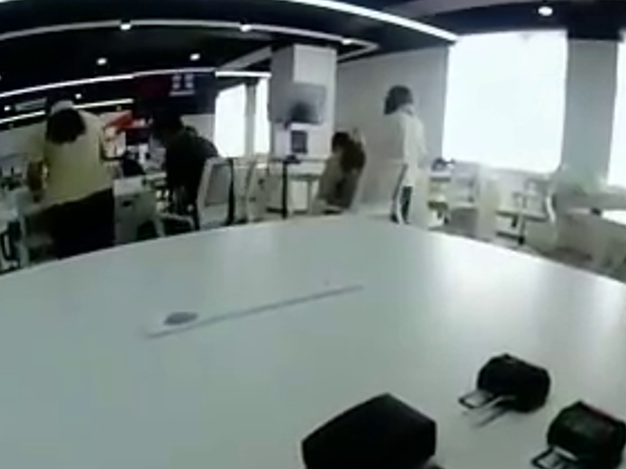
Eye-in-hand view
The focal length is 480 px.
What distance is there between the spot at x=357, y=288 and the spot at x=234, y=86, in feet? about 21 ft
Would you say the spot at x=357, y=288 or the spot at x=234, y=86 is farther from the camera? the spot at x=234, y=86
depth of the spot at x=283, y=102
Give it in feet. about 14 ft
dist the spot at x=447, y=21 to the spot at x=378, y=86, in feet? about 4 ft
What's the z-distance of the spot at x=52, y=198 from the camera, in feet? about 7 ft
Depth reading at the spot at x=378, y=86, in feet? about 20 ft
